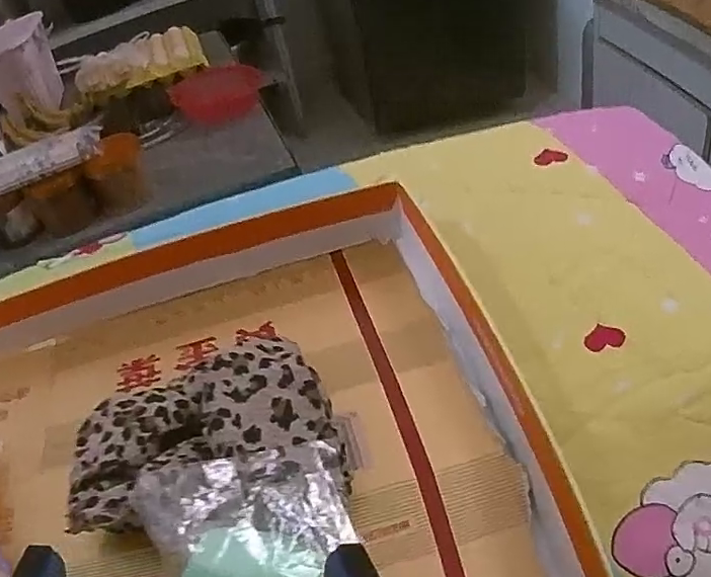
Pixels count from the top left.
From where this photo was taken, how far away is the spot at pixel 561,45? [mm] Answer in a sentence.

The spot at pixel 561,45 sits 1978 mm from the camera.

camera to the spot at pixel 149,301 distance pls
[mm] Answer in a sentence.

The estimated depth of the spot at pixel 149,301 from the camera is 292 mm.

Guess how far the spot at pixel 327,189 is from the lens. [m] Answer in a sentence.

The depth of the spot at pixel 327,189 is 0.360 m.

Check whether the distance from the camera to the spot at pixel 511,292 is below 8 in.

No.

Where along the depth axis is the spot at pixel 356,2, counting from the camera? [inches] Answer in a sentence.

From where the picture was taken, the spot at pixel 356,2 is about 66.1 in away.

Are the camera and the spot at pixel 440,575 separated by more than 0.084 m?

Yes.

